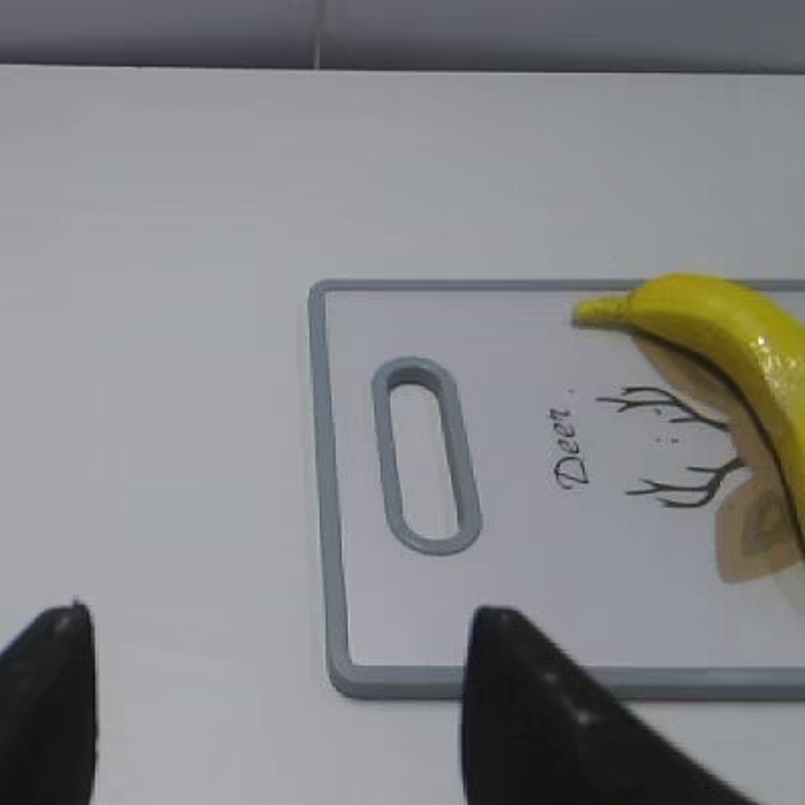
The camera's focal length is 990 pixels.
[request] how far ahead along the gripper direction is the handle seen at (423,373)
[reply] 351 mm
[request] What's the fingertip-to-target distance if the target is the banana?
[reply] 375 mm
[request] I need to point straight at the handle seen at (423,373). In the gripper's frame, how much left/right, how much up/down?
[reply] right by 74 mm; down by 72 mm
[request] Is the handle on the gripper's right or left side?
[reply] right
